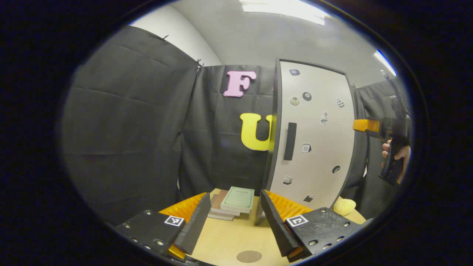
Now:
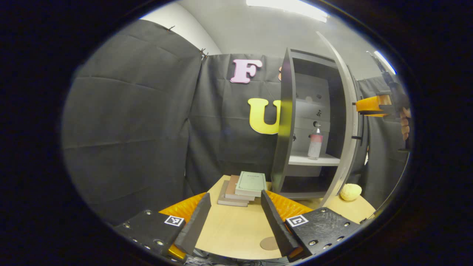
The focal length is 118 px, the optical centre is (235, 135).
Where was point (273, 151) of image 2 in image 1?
[264, 167]
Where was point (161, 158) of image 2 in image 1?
[154, 170]
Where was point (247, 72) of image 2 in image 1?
[240, 85]
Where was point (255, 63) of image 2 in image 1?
[249, 75]
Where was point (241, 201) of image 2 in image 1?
[227, 215]
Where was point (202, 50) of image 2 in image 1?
[198, 61]
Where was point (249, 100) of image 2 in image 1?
[242, 115]
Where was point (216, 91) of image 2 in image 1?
[209, 105]
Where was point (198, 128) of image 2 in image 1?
[190, 142]
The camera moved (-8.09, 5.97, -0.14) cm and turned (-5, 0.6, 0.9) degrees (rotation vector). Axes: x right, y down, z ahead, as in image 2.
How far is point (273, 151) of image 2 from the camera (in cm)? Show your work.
Same point in image 1: (264, 167)
Lens distortion: too large to triangulate
Depth ≈ 91.8 cm
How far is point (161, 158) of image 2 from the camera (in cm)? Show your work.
Same point in image 1: (154, 170)
Lens distortion: too large to triangulate
Depth ≈ 73.5 cm
